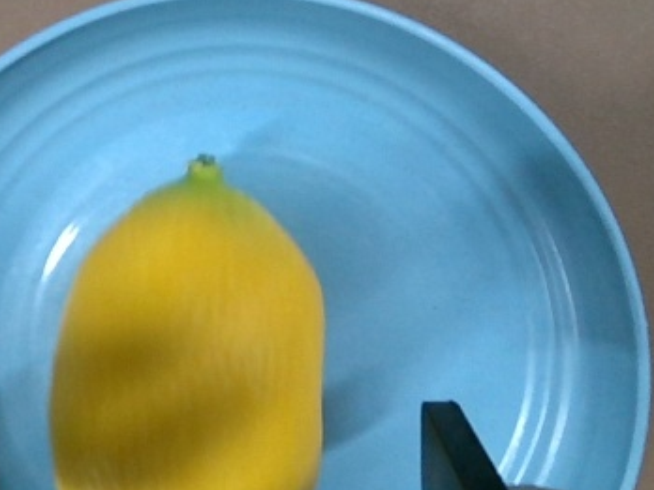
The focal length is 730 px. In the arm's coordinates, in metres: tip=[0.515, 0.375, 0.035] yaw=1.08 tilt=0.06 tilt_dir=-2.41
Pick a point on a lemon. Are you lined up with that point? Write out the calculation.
Lemon: pixel (185, 398)
Where the gripper would land: (210, 413)
Gap right in the image ~ -0.002 m
Gap up in the image ~ 0.016 m
Image right, in the arm's axes = (cos(yaw), sin(yaw)) = (cos(1.08), sin(1.08)) = (0.471, 0.882)
Image up, in the arm's axes = (-sin(yaw), cos(yaw)) = (-0.882, 0.471)
Move = gap right * image right + gap up * image up = -0.002 * (0.471, 0.882) + 0.016 * (-0.882, 0.471) = (-0.015, 0.006) m
Goal = tip + move = (0.515, 0.375) + (-0.015, 0.006) = (0.500, 0.381) m
Distance to move = sqrt((-0.015)**2 + 0.006**2) = 0.016 m
Lined up (within 0.02 m)? 0.016 < 0.02, so yes
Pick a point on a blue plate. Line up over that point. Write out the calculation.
Blue plate: pixel (461, 239)
Where the gripper would land: (210, 413)
Gap right in the image ~ 0.059 m
Gap up in the image ~ 0.036 m
Image right, in the arm's axes = (cos(yaw), sin(yaw)) = (cos(1.08), sin(1.08)) = (0.471, 0.882)
Image up, in the arm's axes = (-sin(yaw), cos(yaw)) = (-0.882, 0.471)
Move = gap right * image right + gap up * image up = 0.059 * (0.471, 0.882) + 0.036 * (-0.882, 0.471) = (-0.004, 0.069) m
Goal = tip + move = (0.515, 0.375) + (-0.004, 0.069) = (0.511, 0.444) m
Distance to move = sqrt((-0.004)**2 + 0.069**2) = 0.069 m
Lined up before moving (within 0.02 m)? 0.069 >= 0.02, so no
